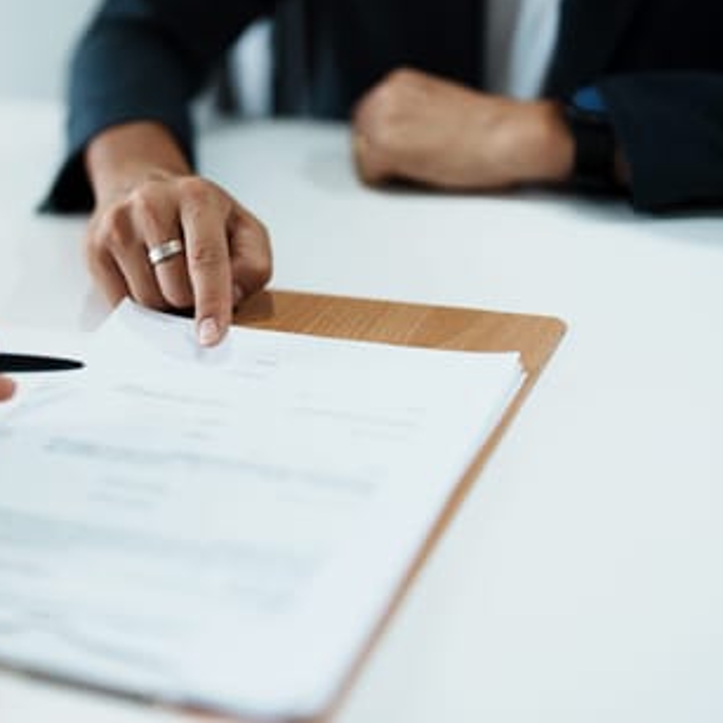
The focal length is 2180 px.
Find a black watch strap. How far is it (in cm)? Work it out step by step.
Location: (592, 149)
Edges: (573, 102), (601, 189)
Apparent size = √((601 − 573)² + (189 − 102)²) = 91 px
Physical size ≈ 6.1 cm
Depth = focal length × physical size / apparent size = 2180 × 6.1 / 91 = 146.1 cm
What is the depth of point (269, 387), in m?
1.123
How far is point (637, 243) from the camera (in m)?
1.388
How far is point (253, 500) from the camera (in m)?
1.003
